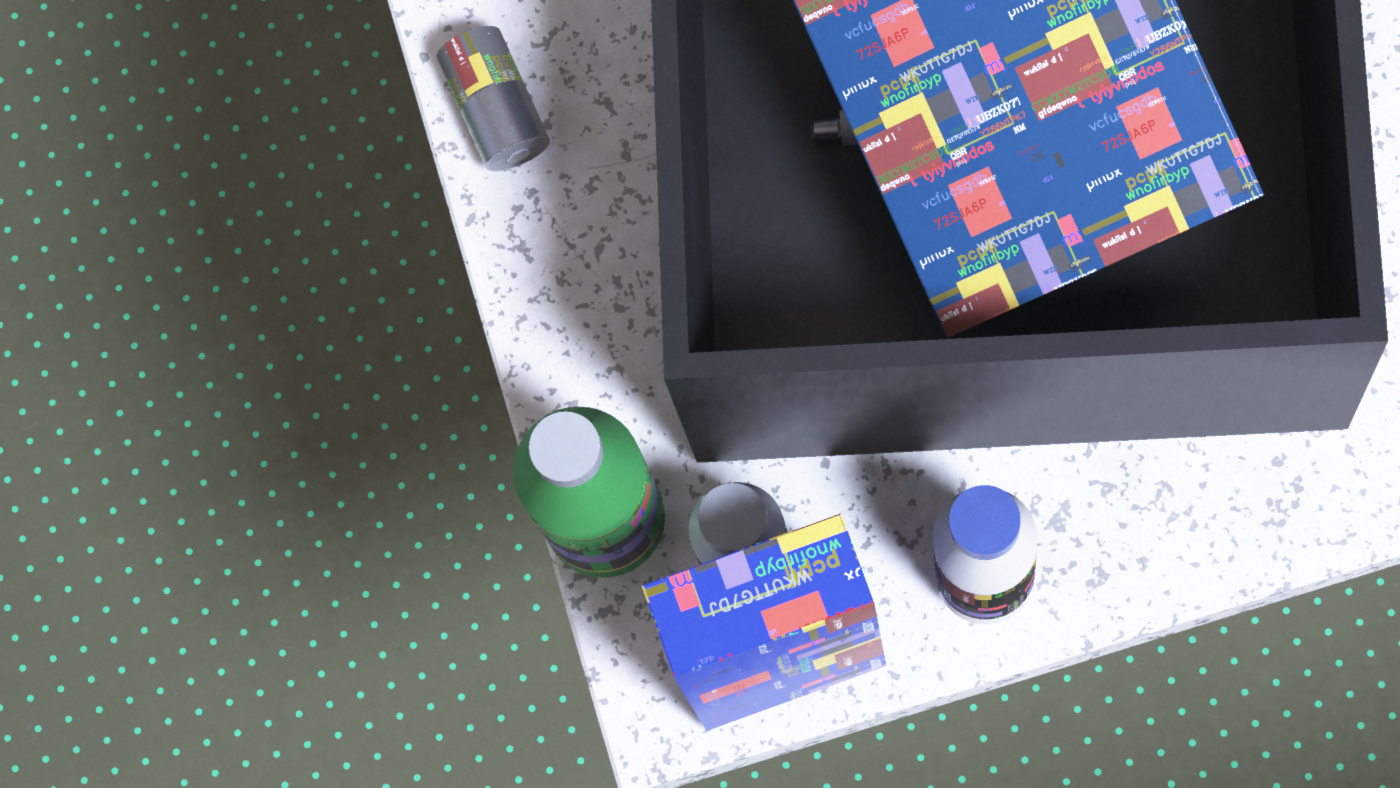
### what is distance of the battery located at column 493, row 98 to the camera
The depth is 165 cm.

### the depth at the bottle located at column 589, row 491?
It's about 150 cm away.

### How far from the camera would you say the spot at pixel column 859, row 169 is?
Approximately 166 cm.

### How far into the scene is the spot at pixel column 1261, row 173, counting from the camera?
Maybe 164 cm.

